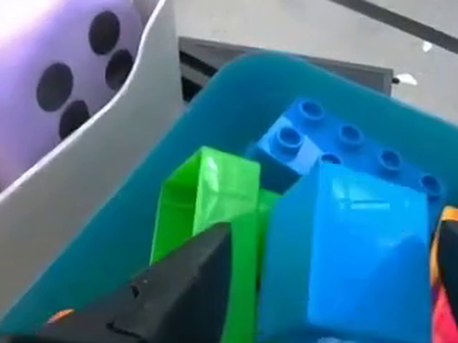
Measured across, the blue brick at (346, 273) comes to 34 mm.
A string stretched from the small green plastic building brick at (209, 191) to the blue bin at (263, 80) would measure 66 mm.
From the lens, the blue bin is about 163 mm away.
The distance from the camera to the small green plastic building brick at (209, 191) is 109 mm.
